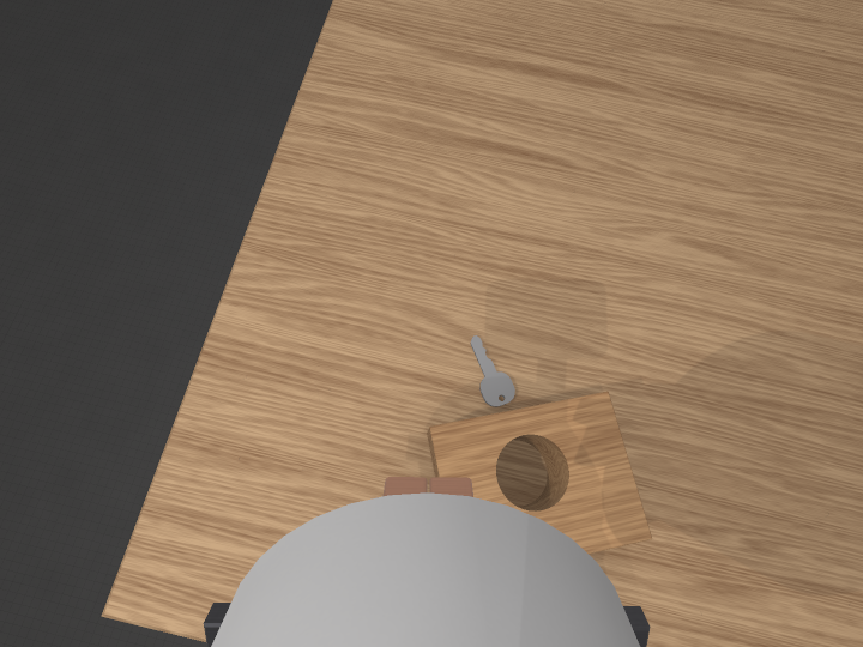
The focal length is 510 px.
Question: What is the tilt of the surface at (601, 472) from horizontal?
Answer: 0°

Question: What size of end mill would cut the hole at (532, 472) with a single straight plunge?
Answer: 38mm

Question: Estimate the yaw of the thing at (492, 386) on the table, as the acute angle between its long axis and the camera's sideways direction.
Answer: 68°

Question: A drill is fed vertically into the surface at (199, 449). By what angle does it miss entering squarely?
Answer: 0°

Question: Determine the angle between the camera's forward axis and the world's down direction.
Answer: 17°

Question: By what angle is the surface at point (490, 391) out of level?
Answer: 1°

